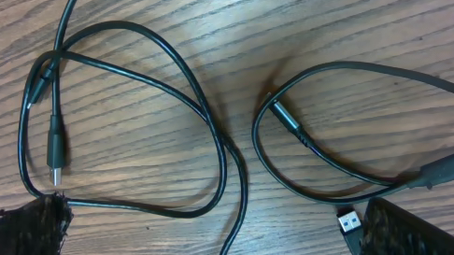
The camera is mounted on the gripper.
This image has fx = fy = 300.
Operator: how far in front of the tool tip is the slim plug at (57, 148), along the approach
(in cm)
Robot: 10.5 centimetres.
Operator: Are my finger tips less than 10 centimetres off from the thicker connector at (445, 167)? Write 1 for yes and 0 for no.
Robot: 0
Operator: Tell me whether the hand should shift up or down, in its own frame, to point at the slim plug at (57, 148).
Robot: Down.
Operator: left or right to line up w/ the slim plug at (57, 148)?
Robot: Left.
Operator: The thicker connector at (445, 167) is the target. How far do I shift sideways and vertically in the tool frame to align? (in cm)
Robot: Right: 13.1 centimetres and down: 3.6 centimetres.
